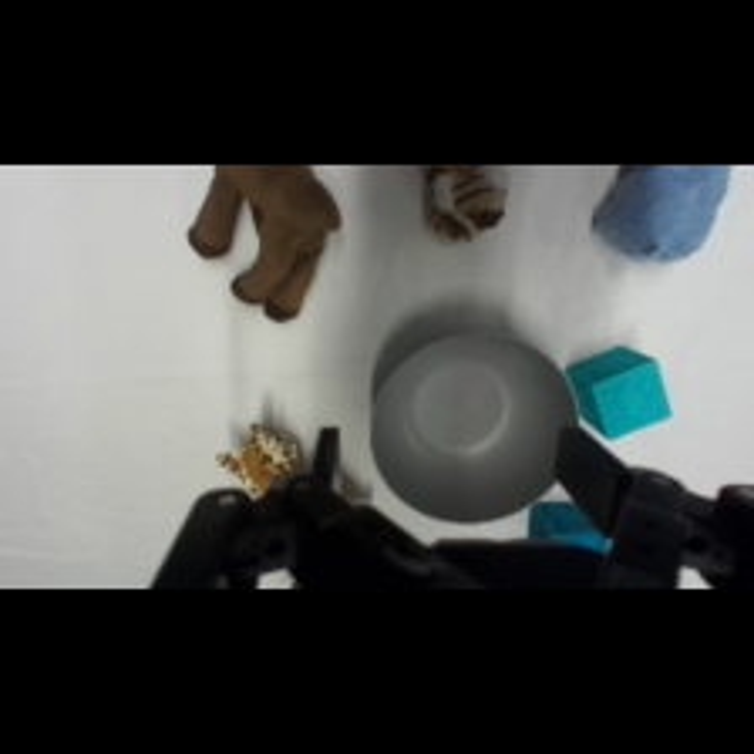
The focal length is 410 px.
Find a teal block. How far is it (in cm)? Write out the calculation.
Location: (621, 392)
Edge pixels: (606, 351), (631, 427)
Size in pixels = √((631 - 606)² + (427 - 351)²) = 80 px
True size ≈ 7.2 cm
Distance = focal length × true size / size in pixels = 410 × 7.2 / 80 = 36.9 cm
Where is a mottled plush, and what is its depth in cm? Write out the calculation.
Location: (466, 196)
Edge pixels: (425, 203), (503, 203)
Size in pixels = 503 - 425 = 78 px
True size ≈ 5.7 cm
Distance = focal length × true size / size in pixels = 410 × 5.7 / 78 = 30.0 cm
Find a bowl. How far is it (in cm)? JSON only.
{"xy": [476, 422], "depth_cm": 40.0}
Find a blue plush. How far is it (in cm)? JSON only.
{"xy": [664, 207], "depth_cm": 29.2}
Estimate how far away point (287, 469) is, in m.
0.365
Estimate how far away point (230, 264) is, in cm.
36.3
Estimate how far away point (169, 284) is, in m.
0.368
